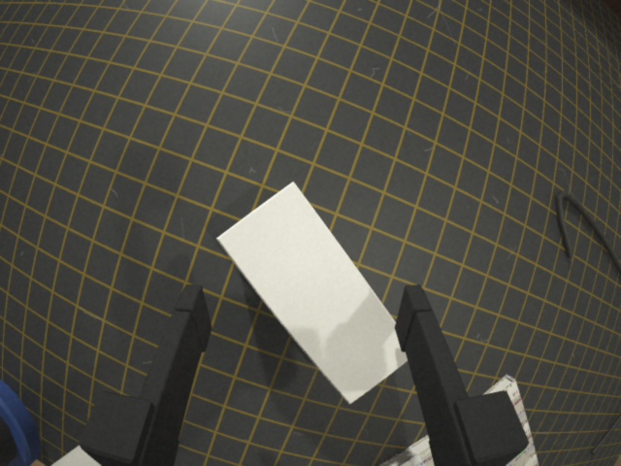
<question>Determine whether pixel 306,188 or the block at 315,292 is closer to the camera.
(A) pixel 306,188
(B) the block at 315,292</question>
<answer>B</answer>
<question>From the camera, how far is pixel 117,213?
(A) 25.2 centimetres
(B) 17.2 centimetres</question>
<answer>B</answer>
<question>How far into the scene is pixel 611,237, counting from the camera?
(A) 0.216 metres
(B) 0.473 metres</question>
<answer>A</answer>
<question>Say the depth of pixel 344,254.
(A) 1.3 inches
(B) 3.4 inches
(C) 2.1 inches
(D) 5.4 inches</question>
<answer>D</answer>
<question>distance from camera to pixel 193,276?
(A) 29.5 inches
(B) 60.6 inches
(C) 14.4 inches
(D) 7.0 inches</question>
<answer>D</answer>
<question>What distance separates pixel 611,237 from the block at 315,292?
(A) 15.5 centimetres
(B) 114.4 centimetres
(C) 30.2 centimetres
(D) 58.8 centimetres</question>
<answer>C</answer>
